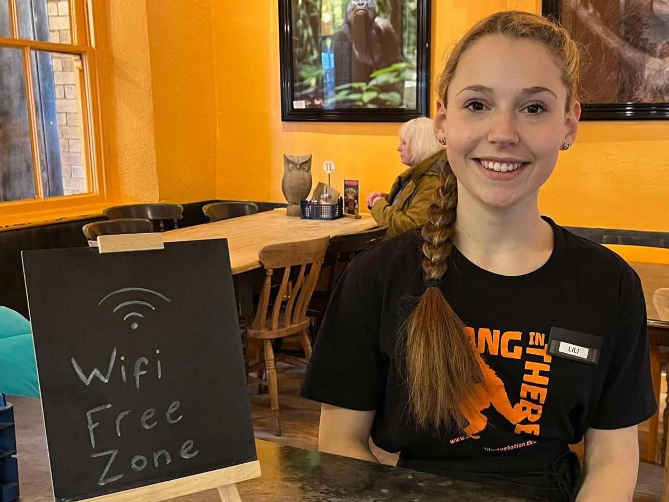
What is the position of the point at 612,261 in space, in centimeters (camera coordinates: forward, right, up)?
(116, 51, -2)

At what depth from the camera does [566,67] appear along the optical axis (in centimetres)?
110

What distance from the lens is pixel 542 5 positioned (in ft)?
11.7

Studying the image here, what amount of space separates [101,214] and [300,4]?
1872 millimetres

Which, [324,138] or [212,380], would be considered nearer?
[212,380]

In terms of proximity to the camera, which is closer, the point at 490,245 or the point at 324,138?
the point at 490,245

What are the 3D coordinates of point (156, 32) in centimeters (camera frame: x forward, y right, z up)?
(423, -114, 140)

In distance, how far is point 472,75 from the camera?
42.4 inches

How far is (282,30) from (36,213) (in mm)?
1961

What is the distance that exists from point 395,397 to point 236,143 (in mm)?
3853

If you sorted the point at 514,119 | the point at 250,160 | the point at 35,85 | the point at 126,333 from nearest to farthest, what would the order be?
the point at 126,333
the point at 514,119
the point at 35,85
the point at 250,160

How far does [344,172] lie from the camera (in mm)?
4441

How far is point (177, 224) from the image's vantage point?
14.5 feet

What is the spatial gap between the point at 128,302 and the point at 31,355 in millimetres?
1499

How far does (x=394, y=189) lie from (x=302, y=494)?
2.45 m

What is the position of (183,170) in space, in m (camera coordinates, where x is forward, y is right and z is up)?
(4.56, -1.05, 0.56)

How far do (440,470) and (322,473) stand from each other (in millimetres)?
236

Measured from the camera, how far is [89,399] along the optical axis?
0.78 metres

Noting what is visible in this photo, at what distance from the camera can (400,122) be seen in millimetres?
4143

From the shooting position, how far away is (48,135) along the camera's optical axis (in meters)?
3.97

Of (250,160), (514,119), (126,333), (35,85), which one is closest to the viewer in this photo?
(126,333)

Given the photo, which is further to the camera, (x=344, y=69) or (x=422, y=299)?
(x=344, y=69)

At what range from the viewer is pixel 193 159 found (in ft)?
15.2
